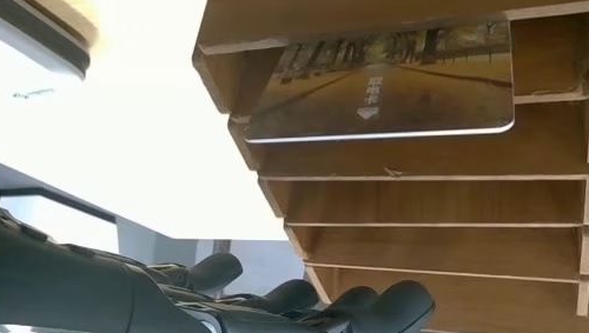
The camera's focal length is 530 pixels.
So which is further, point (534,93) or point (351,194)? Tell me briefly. Point (351,194) is further.
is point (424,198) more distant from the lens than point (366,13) Yes
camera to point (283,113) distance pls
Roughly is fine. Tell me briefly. Depth: 12 cm.
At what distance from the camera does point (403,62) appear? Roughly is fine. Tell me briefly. It's 12 cm away.
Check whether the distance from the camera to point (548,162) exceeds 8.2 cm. Yes
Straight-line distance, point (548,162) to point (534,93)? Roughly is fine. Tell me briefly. Approximately 3 cm.
